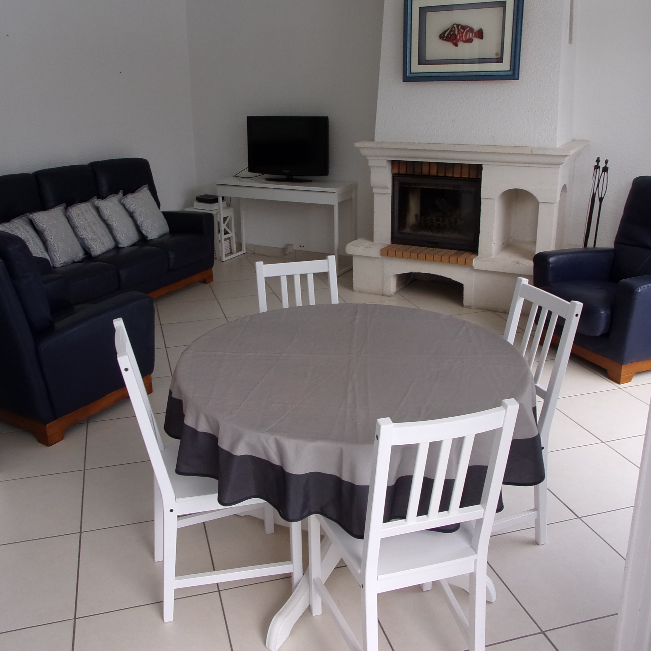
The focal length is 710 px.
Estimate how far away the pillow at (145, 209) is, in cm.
565.3
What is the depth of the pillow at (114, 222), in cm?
541.0
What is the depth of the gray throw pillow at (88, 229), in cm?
515.7
